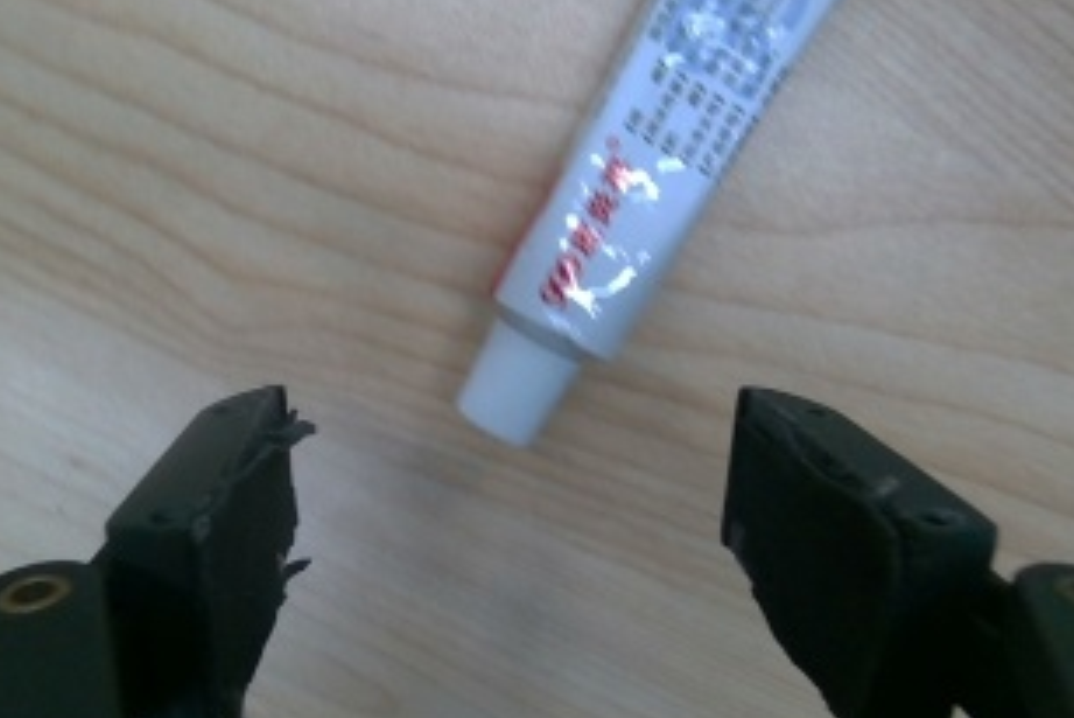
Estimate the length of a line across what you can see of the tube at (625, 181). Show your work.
Actual size: about 1.9 cm
Edge pixels: (575, 150), (691, 222)
Size in pixels = sqrt((691 - 575)^2 + (222 - 150)^2) = 137 px
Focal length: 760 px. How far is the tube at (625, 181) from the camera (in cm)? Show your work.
Depth = focal length * actual size / size in pixels = 760 * 1.9 / 137 = 10.5 cm
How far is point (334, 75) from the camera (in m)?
0.117
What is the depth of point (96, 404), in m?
0.134
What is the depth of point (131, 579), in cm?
6.8
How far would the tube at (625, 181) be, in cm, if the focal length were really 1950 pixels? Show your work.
Depth = focal length * actual size / size in pixels = 1950 * 1.9 / 137 = 27.0 cm
